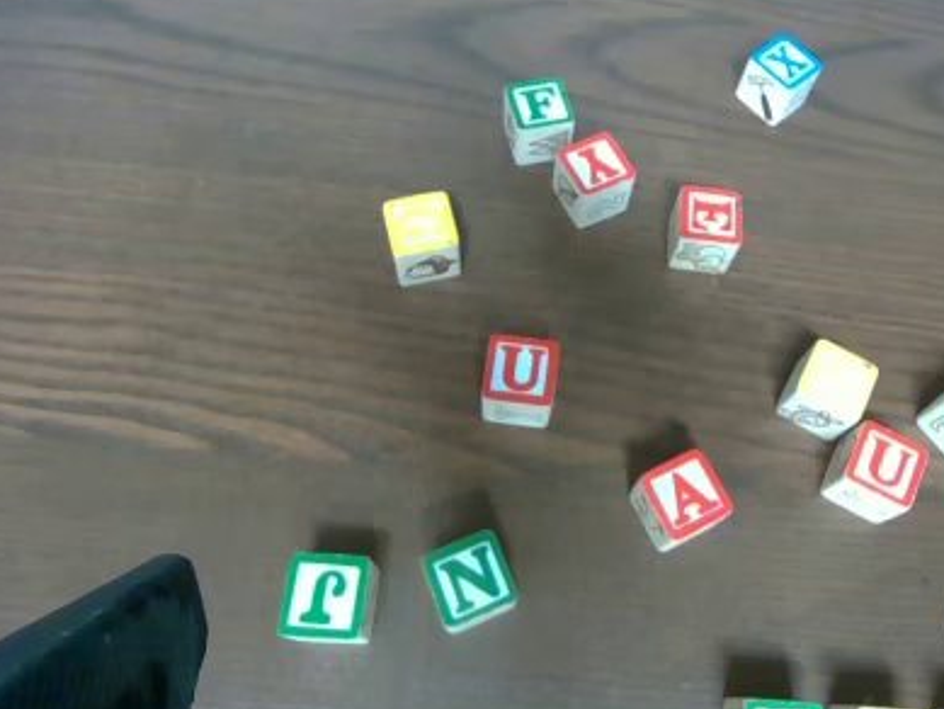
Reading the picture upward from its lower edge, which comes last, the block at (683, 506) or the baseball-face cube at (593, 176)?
the baseball-face cube
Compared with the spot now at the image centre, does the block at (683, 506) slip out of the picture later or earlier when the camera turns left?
earlier
